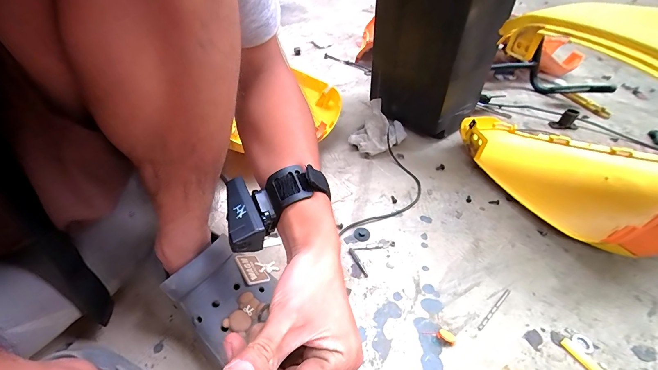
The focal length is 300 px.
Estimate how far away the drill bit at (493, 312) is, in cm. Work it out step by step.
Endpoints: (509, 289), (477, 330)
Real size ≈ 6.7 cm
Size in the image = √((509 − 477)² + (330 − 289)²) = 52 px
Distance from the camera = focal length × real size / size in the image = 300 × 6.7 / 52 = 38.7 cm
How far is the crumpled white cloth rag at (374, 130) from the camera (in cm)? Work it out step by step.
Endpoints: (360, 152), (398, 121)
Real size ≈ 10.3 cm
Size in the image = √((398 − 360)² + (152 − 121)²) = 49 px
Distance from the camera = focal length × real size / size in the image = 300 × 10.3 / 49 = 63.1 cm
